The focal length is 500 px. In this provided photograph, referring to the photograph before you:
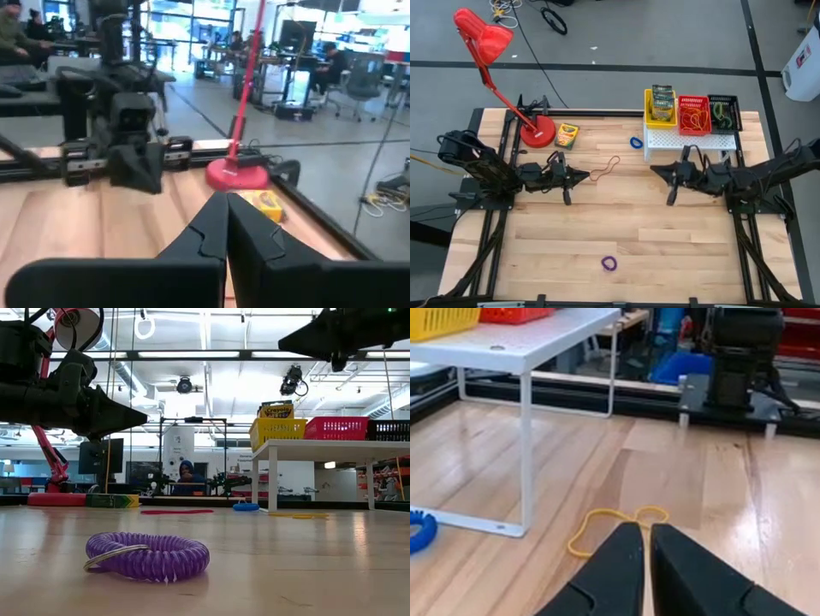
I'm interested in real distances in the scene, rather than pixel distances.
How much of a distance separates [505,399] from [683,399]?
0.801 ft

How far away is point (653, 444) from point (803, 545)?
0.22 meters

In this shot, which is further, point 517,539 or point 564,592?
point 517,539

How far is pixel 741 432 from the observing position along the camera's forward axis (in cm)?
62.4

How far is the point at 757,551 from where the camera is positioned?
14.73 inches

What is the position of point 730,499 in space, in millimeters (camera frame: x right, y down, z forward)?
(105, 34, 451)

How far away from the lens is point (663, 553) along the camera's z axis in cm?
8.9

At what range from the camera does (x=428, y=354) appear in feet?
1.06

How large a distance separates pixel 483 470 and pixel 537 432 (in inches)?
4.64

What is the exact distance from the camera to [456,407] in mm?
645

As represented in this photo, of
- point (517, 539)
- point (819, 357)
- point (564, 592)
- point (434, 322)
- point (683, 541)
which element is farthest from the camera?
point (819, 357)

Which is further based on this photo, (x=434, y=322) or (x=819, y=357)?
(x=819, y=357)

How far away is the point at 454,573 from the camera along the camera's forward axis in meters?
0.32

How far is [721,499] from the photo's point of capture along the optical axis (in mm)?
449

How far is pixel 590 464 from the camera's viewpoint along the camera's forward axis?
1.653ft

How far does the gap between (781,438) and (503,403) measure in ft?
1.20

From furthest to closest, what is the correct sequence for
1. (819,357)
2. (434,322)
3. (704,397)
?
(819,357), (704,397), (434,322)

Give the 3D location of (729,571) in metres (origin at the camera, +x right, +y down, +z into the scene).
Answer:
(0.019, 0.018, 0.081)

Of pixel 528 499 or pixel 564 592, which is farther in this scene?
pixel 528 499

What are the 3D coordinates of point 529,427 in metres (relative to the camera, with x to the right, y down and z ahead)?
(-0.060, -0.024, 0.343)

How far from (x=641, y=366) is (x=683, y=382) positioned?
1.45 meters

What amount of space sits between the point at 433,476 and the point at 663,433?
274 mm

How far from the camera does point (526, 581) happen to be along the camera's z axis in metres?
0.32
